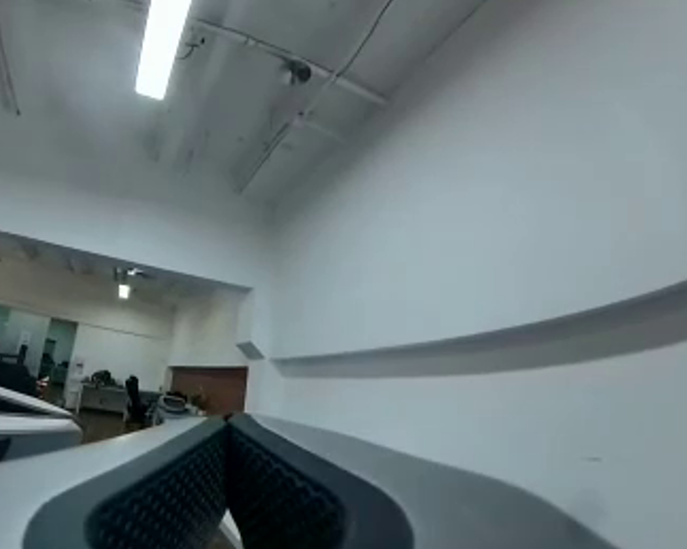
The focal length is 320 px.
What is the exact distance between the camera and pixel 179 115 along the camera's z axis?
7.328ft

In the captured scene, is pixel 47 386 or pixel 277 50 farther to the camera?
pixel 47 386

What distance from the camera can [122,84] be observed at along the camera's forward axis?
1900 mm

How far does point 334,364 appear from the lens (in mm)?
2298

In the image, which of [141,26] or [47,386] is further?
[47,386]

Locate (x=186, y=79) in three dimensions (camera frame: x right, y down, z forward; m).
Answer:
(-1.086, -1.480, 1.944)

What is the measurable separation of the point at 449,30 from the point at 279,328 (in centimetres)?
249.8

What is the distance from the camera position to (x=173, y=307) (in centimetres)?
504.1

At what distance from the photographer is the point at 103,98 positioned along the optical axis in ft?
6.501

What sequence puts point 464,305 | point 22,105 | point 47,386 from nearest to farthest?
point 464,305 < point 22,105 < point 47,386

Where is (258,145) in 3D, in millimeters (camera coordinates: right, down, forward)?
(-731, -1189, 2734)

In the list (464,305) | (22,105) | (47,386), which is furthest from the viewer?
(47,386)

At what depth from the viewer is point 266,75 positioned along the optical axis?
2.096 m

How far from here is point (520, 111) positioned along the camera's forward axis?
1.355m

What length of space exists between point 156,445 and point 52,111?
3514 millimetres

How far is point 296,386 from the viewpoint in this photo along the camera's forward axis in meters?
2.611

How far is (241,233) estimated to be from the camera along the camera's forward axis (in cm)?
302.1

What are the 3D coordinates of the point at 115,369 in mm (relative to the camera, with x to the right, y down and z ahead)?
(-3653, 1671, 4294)

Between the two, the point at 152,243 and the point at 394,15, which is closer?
the point at 394,15

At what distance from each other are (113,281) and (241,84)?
14.179ft

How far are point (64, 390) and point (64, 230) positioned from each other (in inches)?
141.85

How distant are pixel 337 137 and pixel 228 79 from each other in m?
0.941

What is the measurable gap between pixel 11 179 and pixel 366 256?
3033 millimetres
